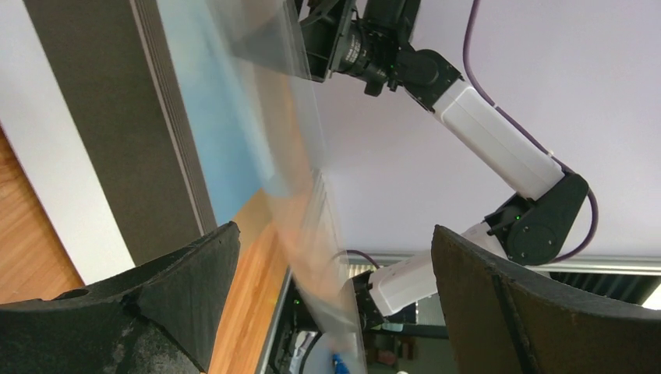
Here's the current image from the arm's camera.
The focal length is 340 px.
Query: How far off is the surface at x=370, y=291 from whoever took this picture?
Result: 500 millimeters or so.
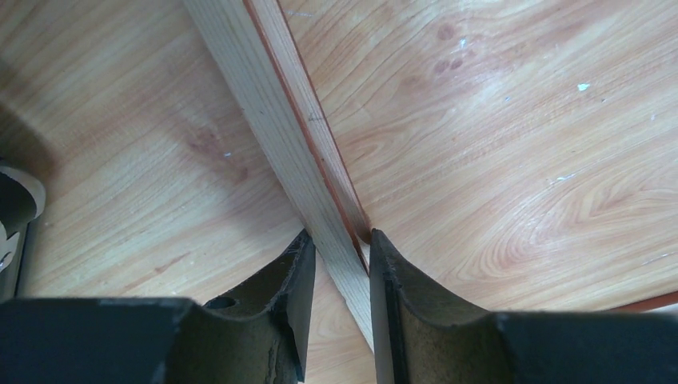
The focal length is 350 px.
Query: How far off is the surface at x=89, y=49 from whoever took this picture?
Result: 108 millimeters or so.
